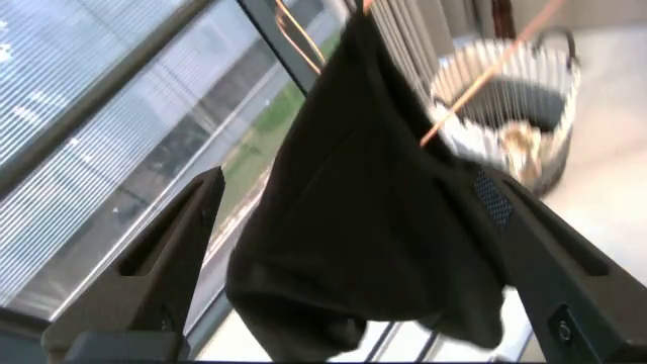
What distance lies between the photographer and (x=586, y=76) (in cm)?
131.7

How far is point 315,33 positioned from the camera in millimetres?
1495

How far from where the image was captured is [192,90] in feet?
4.198

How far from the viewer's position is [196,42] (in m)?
1.259

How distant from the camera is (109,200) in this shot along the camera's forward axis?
1187 mm

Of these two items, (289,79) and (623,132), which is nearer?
(623,132)

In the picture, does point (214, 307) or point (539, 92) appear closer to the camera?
point (539, 92)

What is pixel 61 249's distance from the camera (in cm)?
113.0

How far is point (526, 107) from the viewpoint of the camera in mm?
1209

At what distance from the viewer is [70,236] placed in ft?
3.732

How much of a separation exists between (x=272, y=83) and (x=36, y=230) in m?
1.027

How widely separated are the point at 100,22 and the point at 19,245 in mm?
765

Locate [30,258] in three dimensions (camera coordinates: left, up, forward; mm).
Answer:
(956, -248, 1082)

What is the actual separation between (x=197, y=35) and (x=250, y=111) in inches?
14.10

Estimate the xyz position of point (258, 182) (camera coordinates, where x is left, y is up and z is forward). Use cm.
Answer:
(29.4, 0.5, 157.3)

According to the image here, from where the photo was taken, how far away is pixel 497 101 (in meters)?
1.275

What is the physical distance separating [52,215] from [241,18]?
3.301 feet

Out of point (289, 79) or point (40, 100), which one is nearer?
point (40, 100)

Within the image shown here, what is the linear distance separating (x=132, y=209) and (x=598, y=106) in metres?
1.810

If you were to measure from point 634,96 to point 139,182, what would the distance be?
6.063 feet

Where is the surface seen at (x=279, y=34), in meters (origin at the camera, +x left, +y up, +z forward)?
(0.168, 0.621, 1.368)
